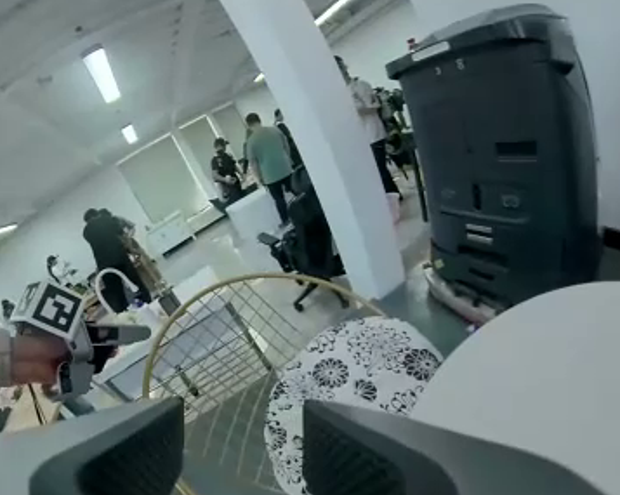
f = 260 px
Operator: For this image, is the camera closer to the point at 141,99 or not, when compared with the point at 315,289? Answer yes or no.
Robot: No
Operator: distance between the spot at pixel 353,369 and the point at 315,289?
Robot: Around 66.6 inches
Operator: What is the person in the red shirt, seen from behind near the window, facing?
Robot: That person's shirt is green, not red.
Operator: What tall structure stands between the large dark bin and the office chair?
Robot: A white column stands between the large dark bin and the office chair.
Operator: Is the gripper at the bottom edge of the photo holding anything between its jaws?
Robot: No, the jaws are apart and nothing appears to be held between them.
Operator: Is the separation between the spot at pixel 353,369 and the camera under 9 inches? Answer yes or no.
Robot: No
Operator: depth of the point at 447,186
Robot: Around 37.0 inches
